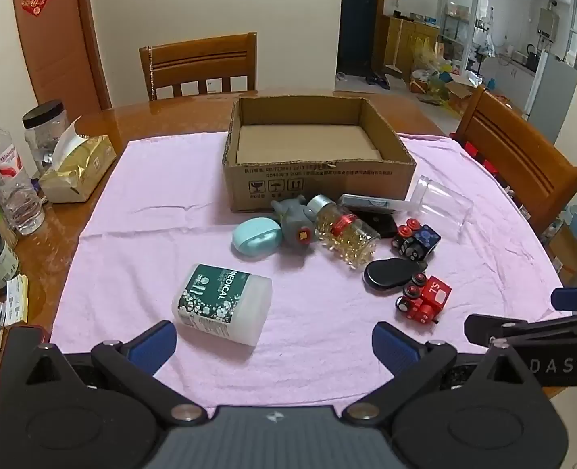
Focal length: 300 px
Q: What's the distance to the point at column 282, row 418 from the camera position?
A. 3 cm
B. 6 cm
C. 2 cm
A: B.
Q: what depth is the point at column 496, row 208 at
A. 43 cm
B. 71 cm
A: A.
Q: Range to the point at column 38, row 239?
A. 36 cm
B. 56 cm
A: A.
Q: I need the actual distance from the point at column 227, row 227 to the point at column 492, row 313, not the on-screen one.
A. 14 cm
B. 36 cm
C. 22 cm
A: B.
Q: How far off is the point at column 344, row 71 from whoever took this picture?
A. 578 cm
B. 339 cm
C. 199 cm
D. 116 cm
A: B.
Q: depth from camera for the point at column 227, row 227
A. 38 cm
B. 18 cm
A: A.
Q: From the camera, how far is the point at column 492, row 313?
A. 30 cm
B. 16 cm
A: A.
